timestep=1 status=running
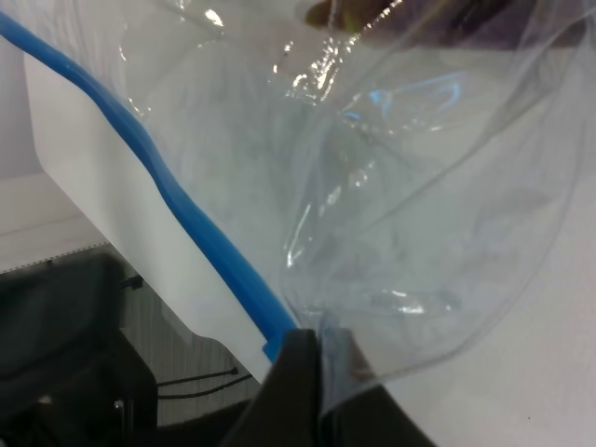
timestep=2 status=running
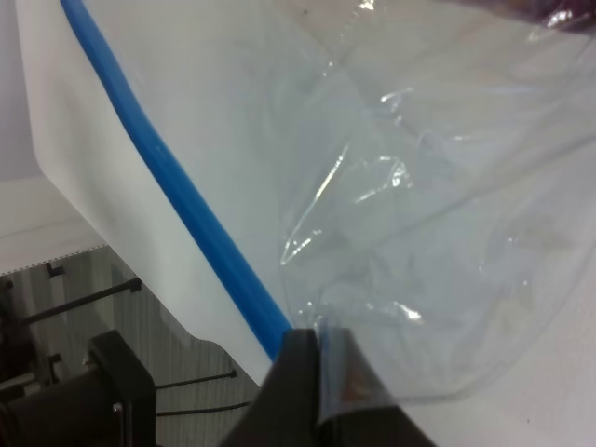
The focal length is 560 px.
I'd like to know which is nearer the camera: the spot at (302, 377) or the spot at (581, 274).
The spot at (302, 377)
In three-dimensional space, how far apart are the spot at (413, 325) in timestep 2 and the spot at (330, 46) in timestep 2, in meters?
0.148 metres
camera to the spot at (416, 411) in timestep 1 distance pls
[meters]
0.292 metres
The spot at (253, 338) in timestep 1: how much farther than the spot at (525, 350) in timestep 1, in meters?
0.170 metres
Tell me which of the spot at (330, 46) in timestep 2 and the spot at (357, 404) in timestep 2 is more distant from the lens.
The spot at (330, 46) in timestep 2
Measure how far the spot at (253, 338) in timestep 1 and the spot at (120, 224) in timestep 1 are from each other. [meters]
0.209 metres
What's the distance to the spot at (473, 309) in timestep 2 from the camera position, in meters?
0.261 metres
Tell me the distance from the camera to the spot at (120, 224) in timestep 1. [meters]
0.539 metres
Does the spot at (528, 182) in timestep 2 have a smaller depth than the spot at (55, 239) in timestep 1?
Yes
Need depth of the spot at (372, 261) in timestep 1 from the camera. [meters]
0.294 metres
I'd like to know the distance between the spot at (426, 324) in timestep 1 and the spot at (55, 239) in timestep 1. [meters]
1.098 metres
